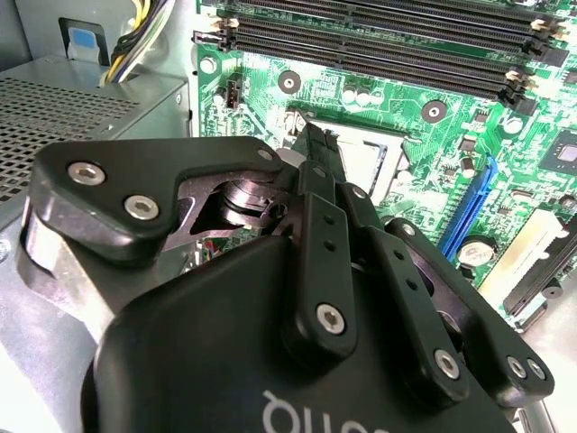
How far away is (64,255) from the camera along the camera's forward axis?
72 millimetres

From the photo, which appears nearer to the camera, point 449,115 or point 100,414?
point 100,414

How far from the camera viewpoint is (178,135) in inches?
8.27

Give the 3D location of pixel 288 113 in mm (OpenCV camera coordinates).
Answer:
(1, -55, 192)

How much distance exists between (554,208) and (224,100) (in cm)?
19.3

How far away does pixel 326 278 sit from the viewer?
8.0 cm

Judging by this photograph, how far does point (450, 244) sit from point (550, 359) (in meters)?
0.124

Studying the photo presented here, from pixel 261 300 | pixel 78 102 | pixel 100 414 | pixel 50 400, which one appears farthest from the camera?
pixel 78 102

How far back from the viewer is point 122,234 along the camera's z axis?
0.228 ft

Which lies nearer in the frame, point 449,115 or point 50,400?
point 50,400

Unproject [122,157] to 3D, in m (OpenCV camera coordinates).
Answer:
(-0.039, -0.014, 0.085)

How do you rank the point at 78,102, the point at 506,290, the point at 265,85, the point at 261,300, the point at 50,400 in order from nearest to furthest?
the point at 261,300 → the point at 50,400 → the point at 78,102 → the point at 265,85 → the point at 506,290

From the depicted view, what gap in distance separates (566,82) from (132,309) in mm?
200

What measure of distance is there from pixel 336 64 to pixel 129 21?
0.115 meters

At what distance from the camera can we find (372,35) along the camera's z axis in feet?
0.538

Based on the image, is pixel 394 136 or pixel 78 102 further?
pixel 394 136

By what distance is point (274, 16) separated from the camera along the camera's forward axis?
16.6 centimetres

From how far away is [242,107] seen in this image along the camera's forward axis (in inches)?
7.81

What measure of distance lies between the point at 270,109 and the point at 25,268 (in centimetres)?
14.3

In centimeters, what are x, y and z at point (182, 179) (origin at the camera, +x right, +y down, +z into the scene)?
(-2.7, -0.9, 9.2)

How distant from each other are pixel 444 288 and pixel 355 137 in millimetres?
103

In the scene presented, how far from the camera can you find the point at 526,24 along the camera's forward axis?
146mm

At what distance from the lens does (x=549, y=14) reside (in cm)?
14.4
